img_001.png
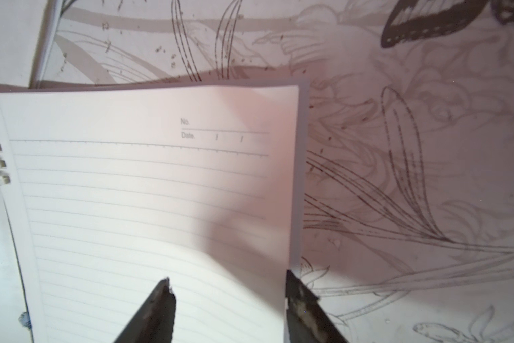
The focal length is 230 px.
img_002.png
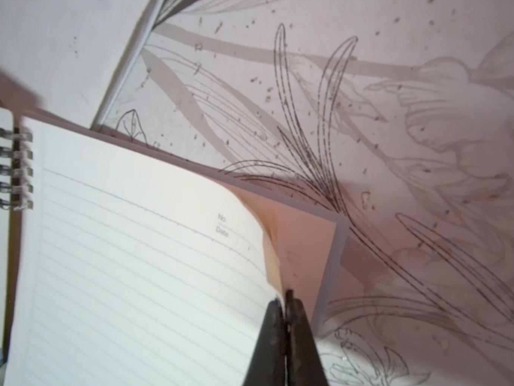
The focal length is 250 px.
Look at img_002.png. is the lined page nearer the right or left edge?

Left

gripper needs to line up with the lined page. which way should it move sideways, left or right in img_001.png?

Left

